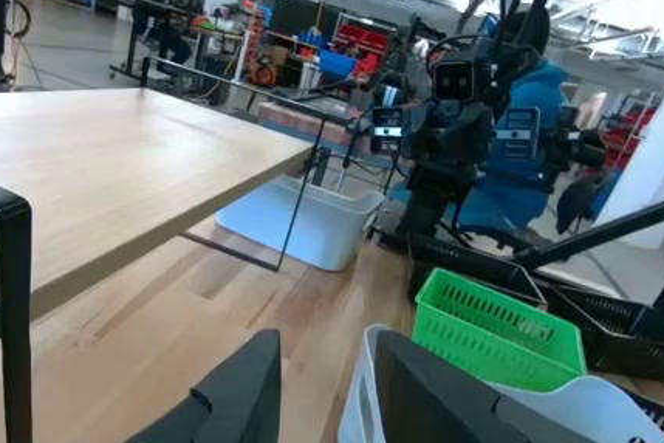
Q: tool tip to the green basket at (475, 338), distance please
A: 37.7 centimetres
